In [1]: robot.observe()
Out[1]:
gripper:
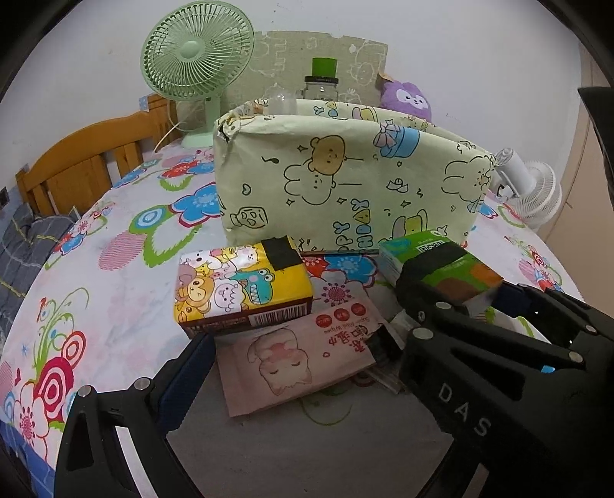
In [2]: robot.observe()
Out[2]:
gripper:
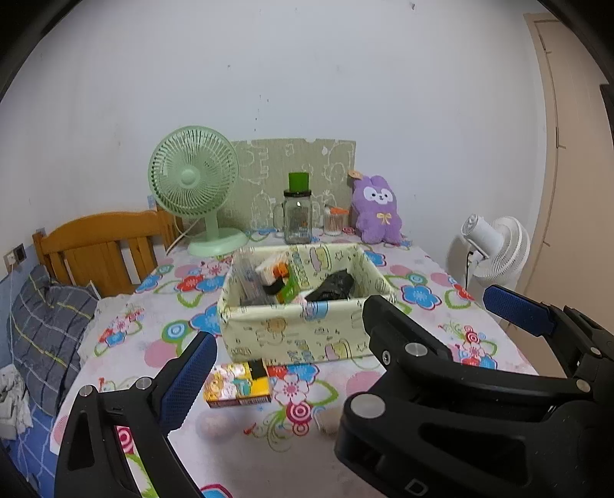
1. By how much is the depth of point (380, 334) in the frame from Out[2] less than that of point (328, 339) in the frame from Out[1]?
3.1 cm
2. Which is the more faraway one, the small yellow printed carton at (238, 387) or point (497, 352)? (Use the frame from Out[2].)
point (497, 352)
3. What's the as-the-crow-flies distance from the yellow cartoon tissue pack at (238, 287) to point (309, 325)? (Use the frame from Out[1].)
4.1 cm
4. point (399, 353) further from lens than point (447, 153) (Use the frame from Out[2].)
no
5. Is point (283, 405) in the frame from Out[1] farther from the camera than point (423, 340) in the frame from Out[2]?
yes
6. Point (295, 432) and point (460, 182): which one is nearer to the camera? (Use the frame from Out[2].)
point (295, 432)
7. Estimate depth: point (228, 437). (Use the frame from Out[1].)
8.3 cm
